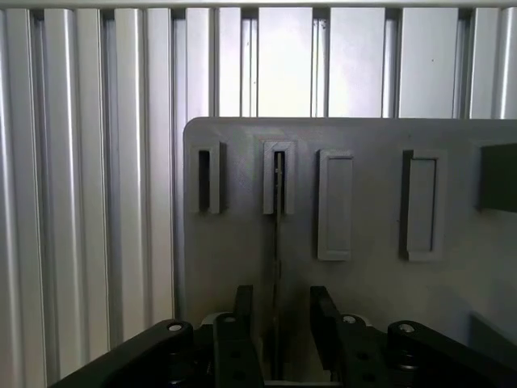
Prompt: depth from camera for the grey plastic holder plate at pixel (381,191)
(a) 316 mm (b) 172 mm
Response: b

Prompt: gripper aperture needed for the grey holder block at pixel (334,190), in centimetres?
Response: 1.7 cm

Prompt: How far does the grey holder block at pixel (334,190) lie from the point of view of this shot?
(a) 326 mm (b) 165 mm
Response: b

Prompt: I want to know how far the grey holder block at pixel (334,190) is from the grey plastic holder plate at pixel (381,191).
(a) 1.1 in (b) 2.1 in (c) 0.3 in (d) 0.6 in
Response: a

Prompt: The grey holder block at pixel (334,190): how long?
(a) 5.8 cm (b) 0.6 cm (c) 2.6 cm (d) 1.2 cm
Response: a

